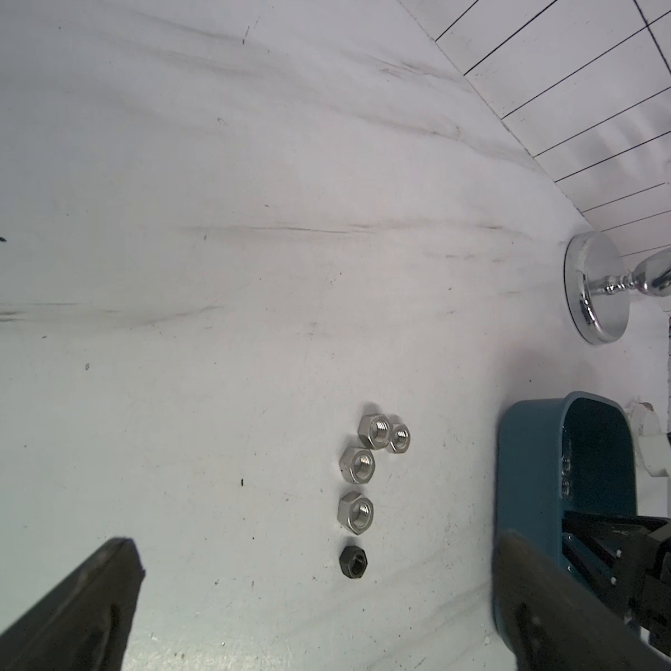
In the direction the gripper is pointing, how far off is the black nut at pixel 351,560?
~4.3 in
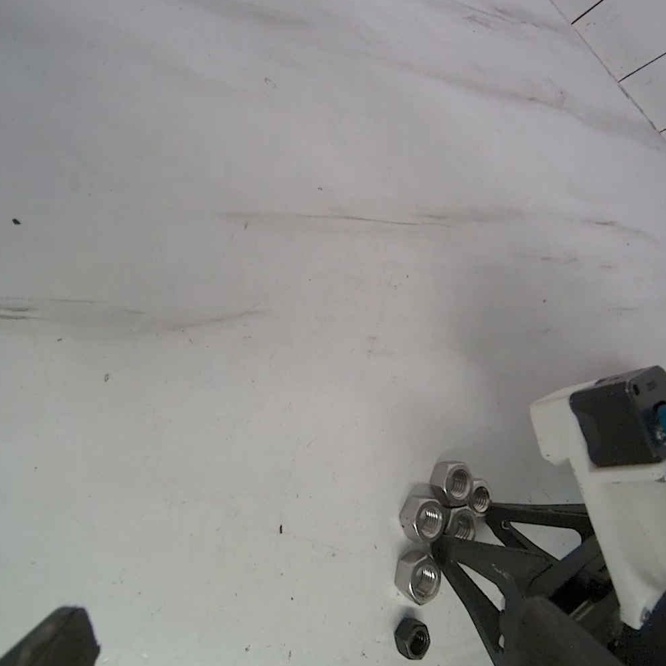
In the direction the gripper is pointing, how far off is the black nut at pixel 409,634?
~4.0 in
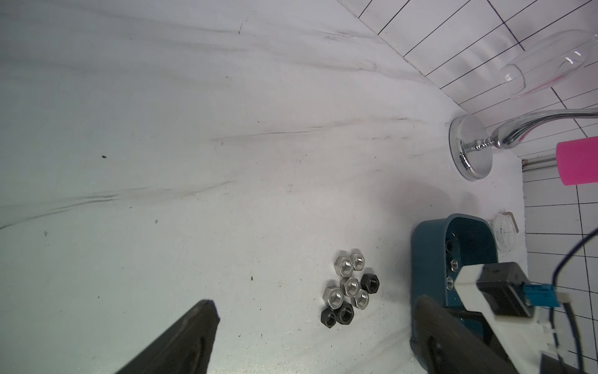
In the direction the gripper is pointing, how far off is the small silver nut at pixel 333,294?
~5.1 in
